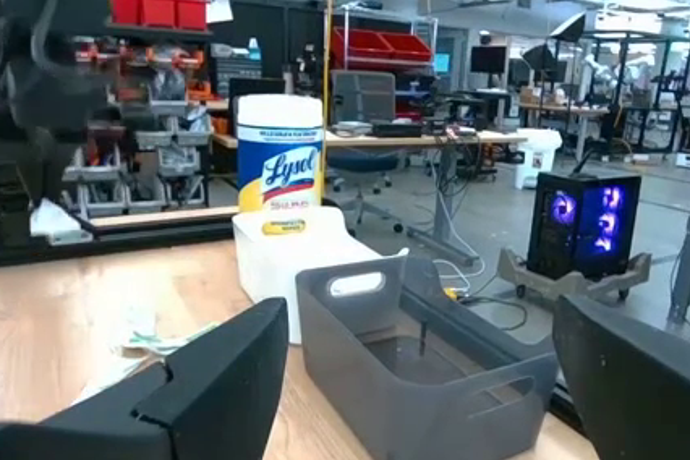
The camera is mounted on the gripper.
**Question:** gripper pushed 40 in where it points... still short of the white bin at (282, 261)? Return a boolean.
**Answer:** false

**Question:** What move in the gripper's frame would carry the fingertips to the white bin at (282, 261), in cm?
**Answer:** left 9.9 cm; down 16.4 cm; forward 39.0 cm

